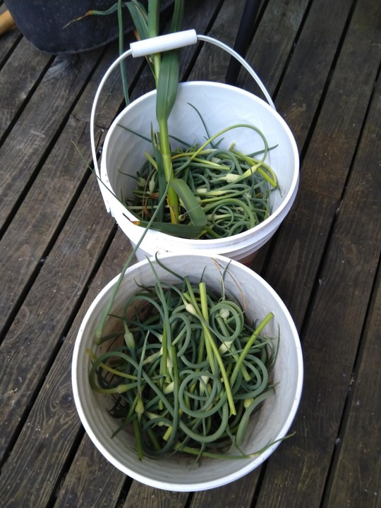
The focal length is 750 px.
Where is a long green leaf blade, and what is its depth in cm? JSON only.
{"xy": [167, 85], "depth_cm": 109.5}
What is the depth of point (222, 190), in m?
1.15
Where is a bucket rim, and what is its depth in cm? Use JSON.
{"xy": [168, 483], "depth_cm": 91.4}
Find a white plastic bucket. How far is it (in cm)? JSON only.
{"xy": [258, 423], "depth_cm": 102.9}
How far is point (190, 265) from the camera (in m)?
1.05
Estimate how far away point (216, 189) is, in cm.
116.2
